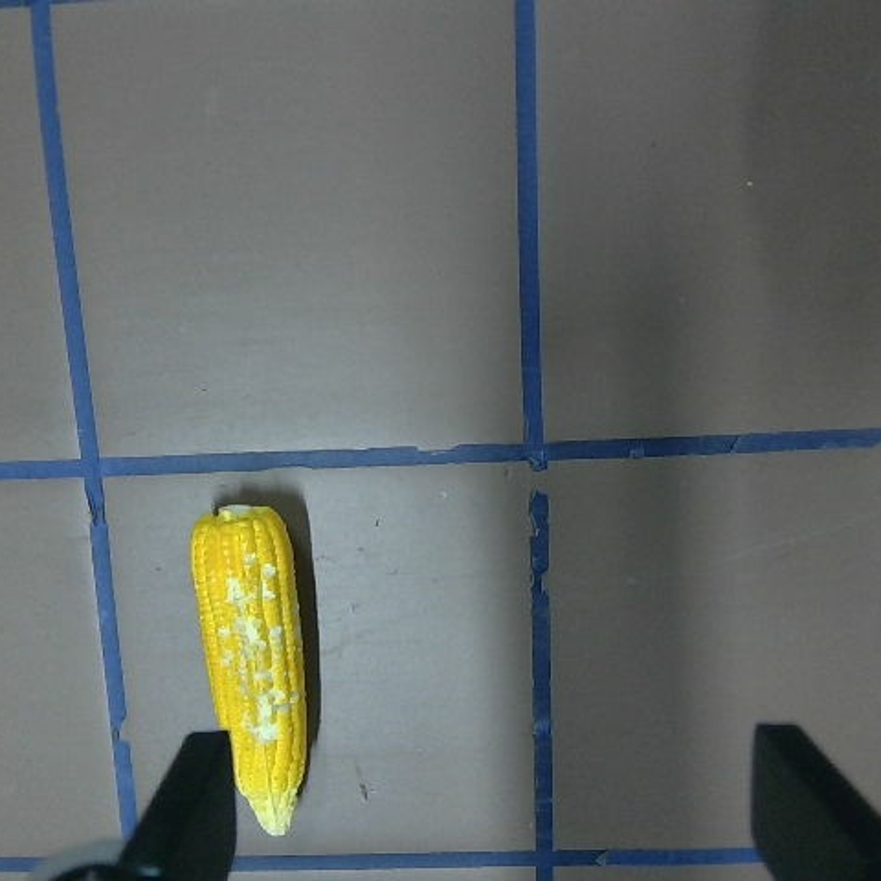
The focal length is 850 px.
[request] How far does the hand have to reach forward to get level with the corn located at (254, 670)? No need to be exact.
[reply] 10 inches
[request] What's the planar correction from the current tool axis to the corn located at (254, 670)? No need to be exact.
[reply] 4 inches to the left, 3 inches down
